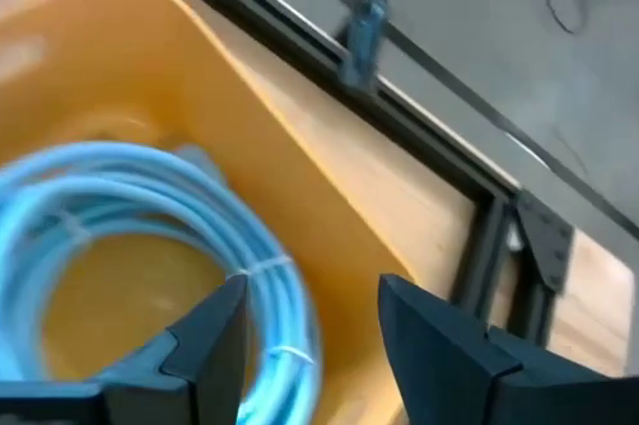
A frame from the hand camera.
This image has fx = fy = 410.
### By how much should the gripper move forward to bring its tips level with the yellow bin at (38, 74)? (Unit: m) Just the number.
0.078

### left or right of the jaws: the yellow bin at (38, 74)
left

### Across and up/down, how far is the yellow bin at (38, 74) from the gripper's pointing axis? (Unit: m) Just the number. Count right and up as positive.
-0.108, 0.056

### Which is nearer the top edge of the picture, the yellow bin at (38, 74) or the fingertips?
the yellow bin at (38, 74)

